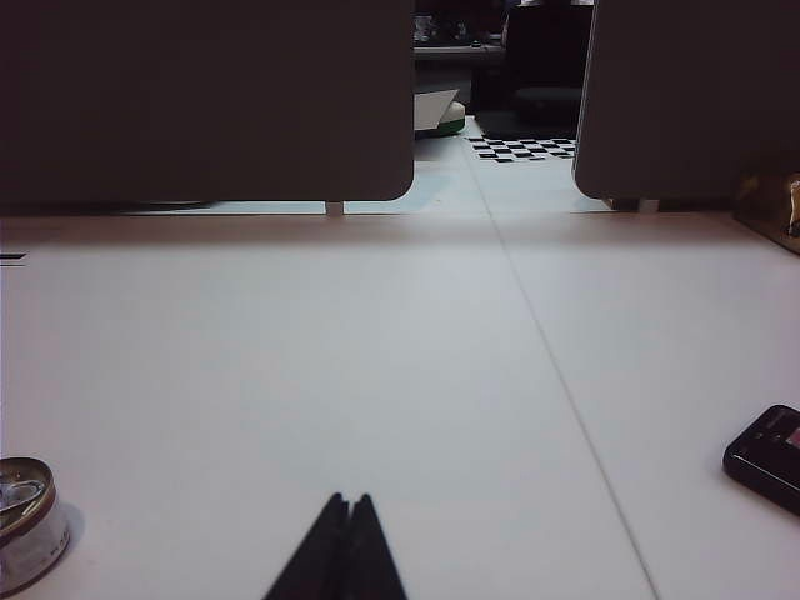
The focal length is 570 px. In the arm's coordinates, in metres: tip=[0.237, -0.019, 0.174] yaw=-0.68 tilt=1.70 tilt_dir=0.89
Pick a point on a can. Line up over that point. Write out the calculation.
Can: at (34, 530)
Going straight down, the gripper lands: below the picture
Offset right in the picture ≈ -0.164 m
Offset up in the picture ≈ 0.118 m
Picture right, in the arm's axes = (cos(yaw), sin(yaw)) = (cos(-0.68), sin(-0.68)) = (0.778, -0.629)
Picture up, in the arm's axes = (-sin(yaw), cos(yaw)) = (0.629, 0.778)
Move = offset right × picture right + offset up × picture up = -0.164 × (0.778, -0.629) + 0.118 × (0.629, 0.778) = (-0.053, 0.195) m
New position = tip + move = (0.237, -0.019) + (-0.053, 0.195) = (0.184, 0.176) m
Length of the move = √((-0.053)² + 0.195²) = 0.202 m
Lined up already (within 0.02 m)? 0.202 ≥ 0.02, so no
